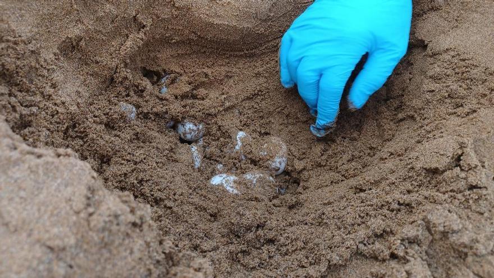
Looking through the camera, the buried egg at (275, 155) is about 19.5 in away.
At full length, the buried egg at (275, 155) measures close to 1.5 in.
